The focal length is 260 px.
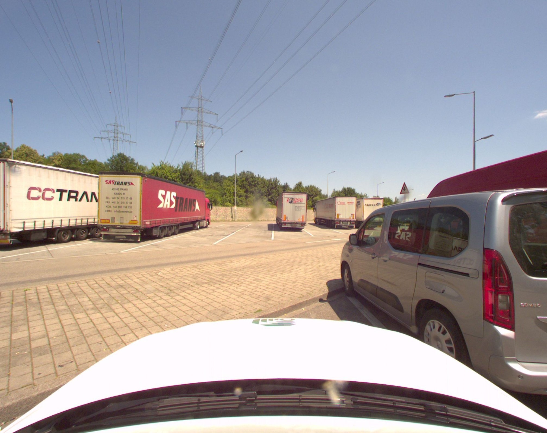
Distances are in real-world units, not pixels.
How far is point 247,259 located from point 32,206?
453 inches

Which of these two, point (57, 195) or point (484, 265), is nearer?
point (484, 265)

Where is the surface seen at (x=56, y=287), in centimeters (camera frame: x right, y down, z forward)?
(-431, 139, 514)

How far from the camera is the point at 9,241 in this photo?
11.5 m

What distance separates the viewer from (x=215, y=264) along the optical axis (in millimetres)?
7711

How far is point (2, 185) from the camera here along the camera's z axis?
1097 cm

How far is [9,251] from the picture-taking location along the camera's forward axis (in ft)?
37.9

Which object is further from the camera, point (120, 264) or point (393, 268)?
point (120, 264)

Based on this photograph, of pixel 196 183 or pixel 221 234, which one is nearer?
pixel 221 234

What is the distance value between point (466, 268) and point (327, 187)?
6828 cm

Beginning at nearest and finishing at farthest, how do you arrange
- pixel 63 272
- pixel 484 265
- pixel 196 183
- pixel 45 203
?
pixel 484 265 < pixel 63 272 < pixel 45 203 < pixel 196 183

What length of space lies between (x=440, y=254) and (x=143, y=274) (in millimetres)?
6197

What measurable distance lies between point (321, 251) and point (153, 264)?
20.6 feet

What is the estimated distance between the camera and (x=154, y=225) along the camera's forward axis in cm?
1671

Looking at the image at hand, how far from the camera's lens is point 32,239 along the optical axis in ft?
41.0

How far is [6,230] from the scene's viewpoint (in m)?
11.4

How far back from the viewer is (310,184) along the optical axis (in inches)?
2896

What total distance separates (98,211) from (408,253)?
16735 millimetres

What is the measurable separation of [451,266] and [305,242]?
14.4m

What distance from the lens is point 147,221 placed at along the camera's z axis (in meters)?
15.7

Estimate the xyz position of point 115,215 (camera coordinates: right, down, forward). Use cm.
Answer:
(-902, -7, 1494)

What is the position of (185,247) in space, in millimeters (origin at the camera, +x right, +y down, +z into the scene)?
(-4747, 1625, 14064)

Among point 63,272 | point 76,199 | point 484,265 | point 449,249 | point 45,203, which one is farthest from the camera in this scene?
point 76,199
